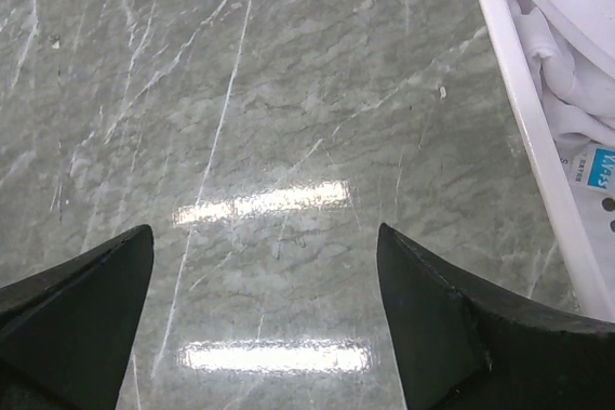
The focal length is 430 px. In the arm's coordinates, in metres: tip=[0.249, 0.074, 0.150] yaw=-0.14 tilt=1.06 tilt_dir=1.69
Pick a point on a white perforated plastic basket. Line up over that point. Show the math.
White perforated plastic basket: at (579, 249)
Spot straight below the gripper: (362, 239)
Error right in the image ≈ 0.103 m
Error up in the image ≈ -0.004 m
Image right, in the arm's axes = (cos(yaw), sin(yaw)) = (cos(-0.14), sin(-0.14)) = (0.990, -0.140)
Image up, in the arm's axes = (-sin(yaw), cos(yaw)) = (0.140, 0.990)
Move = error right * image right + error up * image up = 0.103 * (0.990, -0.140) + (-0.004) * (0.140, 0.990) = (0.101, -0.018) m
Target = tip + move = (0.249, 0.074) + (0.101, -0.018) = (0.350, 0.056) m
Length of the move = sqrt(0.101^2 + (-0.018)^2) = 0.103 m
Lined up before the move (within 0.02 m)? 0.103 >= 0.02, so no
